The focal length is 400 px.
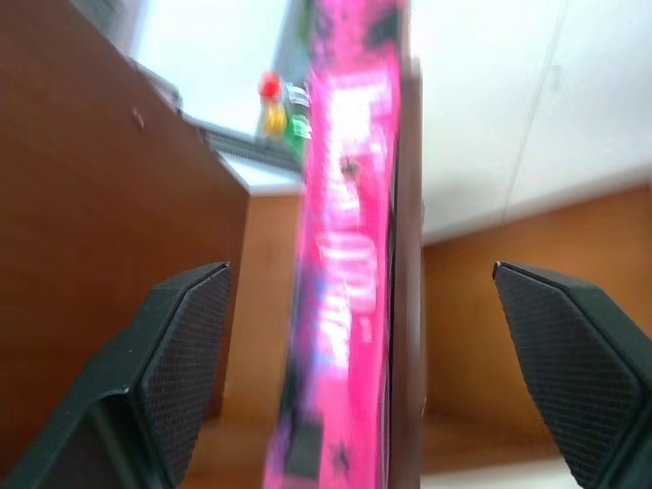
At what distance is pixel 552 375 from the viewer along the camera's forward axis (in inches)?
3.14

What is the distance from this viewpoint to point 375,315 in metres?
0.097

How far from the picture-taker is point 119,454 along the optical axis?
0.197 feet

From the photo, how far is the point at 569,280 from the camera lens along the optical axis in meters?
0.083

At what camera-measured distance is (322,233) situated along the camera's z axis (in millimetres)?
107

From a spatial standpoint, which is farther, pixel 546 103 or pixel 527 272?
pixel 546 103

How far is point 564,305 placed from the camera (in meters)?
0.076

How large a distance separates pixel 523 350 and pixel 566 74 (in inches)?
11.66

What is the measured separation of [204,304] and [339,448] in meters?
0.044

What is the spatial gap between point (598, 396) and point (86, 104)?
20.3 centimetres

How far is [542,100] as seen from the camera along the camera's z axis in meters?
0.318

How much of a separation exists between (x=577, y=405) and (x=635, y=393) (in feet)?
0.045

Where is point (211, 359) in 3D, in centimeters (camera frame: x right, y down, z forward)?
(-2.6, 2.5, 8.9)

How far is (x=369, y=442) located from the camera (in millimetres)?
89

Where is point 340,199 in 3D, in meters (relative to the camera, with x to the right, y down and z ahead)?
(0.004, -0.013, 0.108)

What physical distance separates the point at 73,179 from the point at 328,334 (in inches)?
5.44

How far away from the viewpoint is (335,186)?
0.109 meters

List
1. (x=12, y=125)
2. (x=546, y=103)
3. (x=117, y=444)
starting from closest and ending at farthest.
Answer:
(x=117, y=444), (x=12, y=125), (x=546, y=103)

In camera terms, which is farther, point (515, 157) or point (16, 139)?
point (515, 157)

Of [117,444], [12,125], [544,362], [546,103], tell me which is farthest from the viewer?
[546,103]

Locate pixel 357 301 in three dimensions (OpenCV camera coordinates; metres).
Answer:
(0.007, 0.013, 0.099)

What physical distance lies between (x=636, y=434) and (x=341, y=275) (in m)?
0.063
